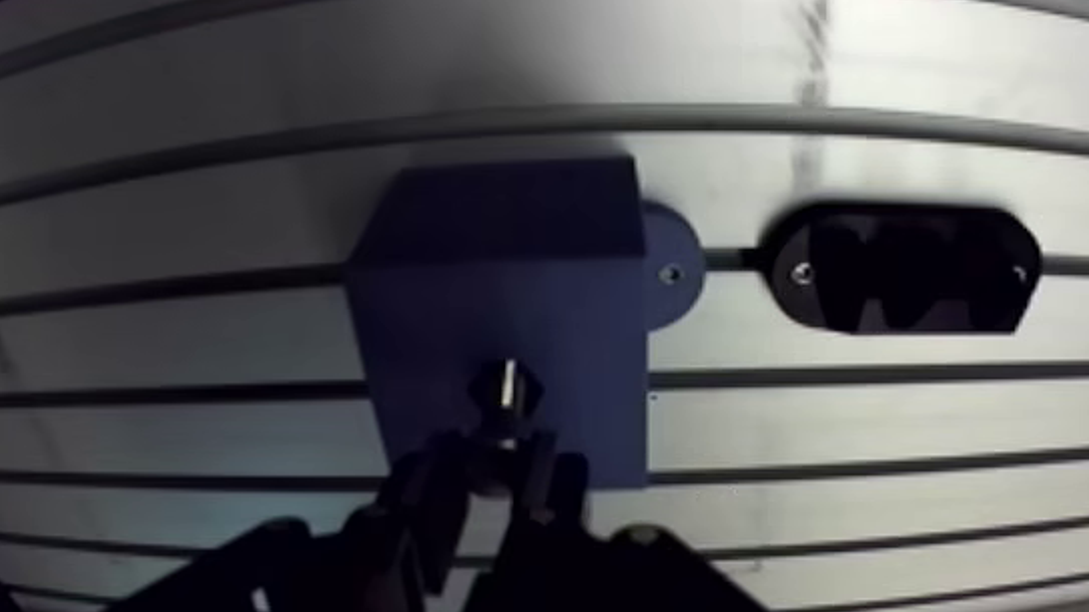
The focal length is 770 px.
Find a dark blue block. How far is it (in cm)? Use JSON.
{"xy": [494, 267], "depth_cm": 17.7}
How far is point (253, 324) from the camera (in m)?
0.263
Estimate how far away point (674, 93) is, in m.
0.220
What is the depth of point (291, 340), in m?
0.267
